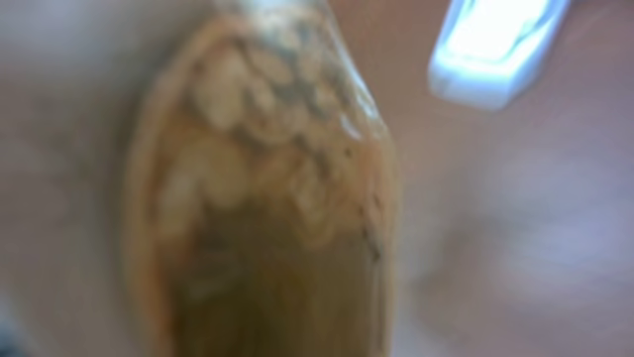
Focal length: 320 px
- I'd like the distance from the camera to the spot at (496, 217).
(a) 3.7 cm
(b) 34.2 cm
(c) 16.3 cm
(d) 7.8 cm
- b
- Does the spot at (455, 276) sit beyond the 45 cm mark from the camera?
(a) Yes
(b) No
- b
- From this vantage point, how far off is the spot at (457, 163)?
(a) 37.3 cm
(b) 26.0 cm
(c) 53.5 cm
(d) 18.1 cm
- a
- In terms of distance from the camera, by what margin does the spot at (372, 33) exceed the spot at (549, 337)?
(a) 9.7 cm
(b) 16.6 cm
(c) 5.6 cm
- b
- What distance separates the spot at (446, 31) from the spot at (433, 302)?
(a) 14.6 cm
(b) 7.3 cm
(c) 29.5 cm
- c
- Give me the range from the camera to the spot at (433, 302).
(a) 35.4 cm
(b) 53.8 cm
(c) 15.3 cm
(d) 23.3 cm
- a
- Estimate how far from the lens the spot at (446, 31) is.
(a) 23.4 cm
(b) 34.0 cm
(c) 49.3 cm
(d) 16.2 cm
- b
